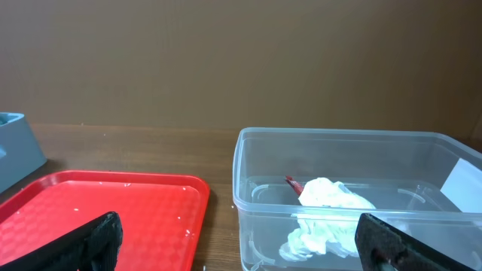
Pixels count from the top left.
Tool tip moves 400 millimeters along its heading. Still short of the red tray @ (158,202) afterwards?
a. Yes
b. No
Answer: b
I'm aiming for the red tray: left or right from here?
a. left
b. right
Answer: a
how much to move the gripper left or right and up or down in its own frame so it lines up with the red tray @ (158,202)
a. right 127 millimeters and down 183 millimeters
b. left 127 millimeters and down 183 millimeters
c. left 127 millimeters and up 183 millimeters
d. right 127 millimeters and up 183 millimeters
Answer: b
